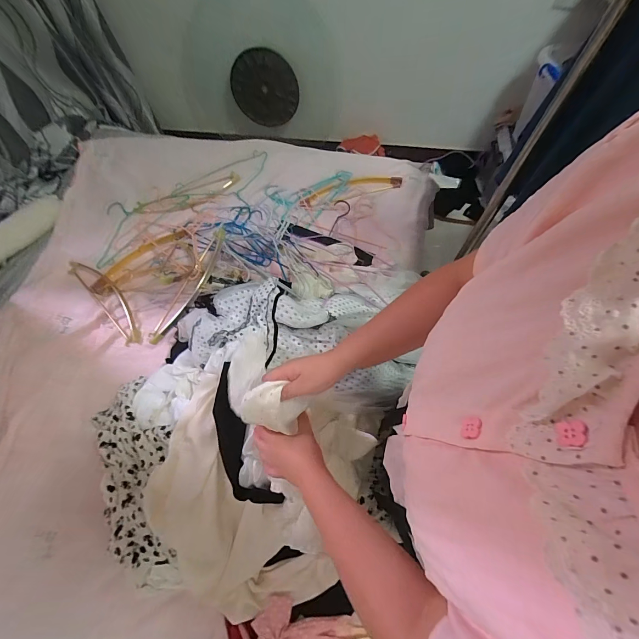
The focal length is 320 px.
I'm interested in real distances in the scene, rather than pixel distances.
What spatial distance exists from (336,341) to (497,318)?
0.45 metres

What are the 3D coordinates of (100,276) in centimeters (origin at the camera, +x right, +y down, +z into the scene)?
(-69.6, -13.7, 101.1)

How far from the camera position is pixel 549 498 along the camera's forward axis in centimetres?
16.7

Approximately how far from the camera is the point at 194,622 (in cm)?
68.7

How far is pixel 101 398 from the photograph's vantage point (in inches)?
35.03

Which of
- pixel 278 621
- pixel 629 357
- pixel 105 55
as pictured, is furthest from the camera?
pixel 105 55

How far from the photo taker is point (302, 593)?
2.212ft

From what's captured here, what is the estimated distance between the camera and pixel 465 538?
0.20 m

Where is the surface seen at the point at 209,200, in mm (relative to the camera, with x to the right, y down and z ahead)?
(-374, -406, 1083)

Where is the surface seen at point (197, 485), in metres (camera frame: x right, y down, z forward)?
(-0.253, 0.345, 0.664)

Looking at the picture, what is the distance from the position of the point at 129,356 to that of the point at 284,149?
0.87 m

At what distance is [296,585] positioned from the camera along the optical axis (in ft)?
2.22

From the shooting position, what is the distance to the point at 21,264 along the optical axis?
1.01 m

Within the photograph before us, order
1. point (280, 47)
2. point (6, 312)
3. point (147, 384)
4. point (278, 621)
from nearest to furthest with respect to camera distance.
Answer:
point (278, 621) → point (147, 384) → point (6, 312) → point (280, 47)

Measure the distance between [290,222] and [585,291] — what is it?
0.95 meters

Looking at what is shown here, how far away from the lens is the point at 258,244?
100.3cm

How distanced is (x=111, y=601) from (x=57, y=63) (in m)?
1.65

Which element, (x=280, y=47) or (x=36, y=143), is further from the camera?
(x=280, y=47)

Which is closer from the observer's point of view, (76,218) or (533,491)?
(533,491)

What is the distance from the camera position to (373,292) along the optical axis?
2.767 feet

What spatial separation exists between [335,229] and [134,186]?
2.320 ft

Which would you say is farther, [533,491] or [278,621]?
[278,621]

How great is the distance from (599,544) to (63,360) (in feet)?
3.77
